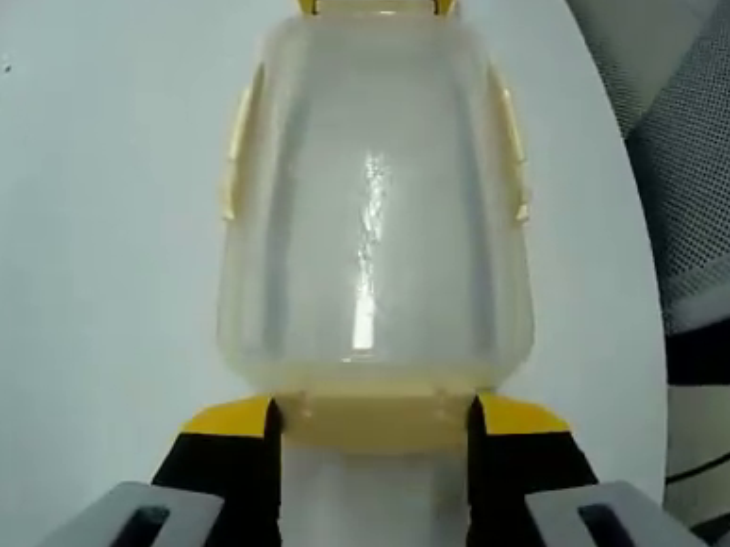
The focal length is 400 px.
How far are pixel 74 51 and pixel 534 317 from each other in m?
0.446

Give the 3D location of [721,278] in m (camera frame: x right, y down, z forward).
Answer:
(0.204, 0.013, 0.163)

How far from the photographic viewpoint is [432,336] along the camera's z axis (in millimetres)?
169

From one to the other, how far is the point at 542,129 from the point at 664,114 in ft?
0.374

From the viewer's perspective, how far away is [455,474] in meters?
0.169

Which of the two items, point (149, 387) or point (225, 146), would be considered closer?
point (149, 387)

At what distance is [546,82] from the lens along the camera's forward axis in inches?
9.25

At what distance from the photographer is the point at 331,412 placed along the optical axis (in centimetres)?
11.8

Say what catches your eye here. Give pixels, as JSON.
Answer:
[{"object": "white round table", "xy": [46, 227]}, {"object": "clear container", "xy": [376, 217]}]

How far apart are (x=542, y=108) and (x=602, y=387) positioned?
17.8 centimetres

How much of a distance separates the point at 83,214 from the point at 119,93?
4.08 inches

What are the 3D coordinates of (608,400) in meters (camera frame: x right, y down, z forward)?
(0.124, 0.072, 0.174)

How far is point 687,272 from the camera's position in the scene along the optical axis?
189 mm

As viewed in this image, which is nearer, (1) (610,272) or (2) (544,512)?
(2) (544,512)

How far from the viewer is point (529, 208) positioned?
20.5 centimetres

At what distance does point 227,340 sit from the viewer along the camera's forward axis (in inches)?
7.08

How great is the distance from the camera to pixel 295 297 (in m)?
0.177
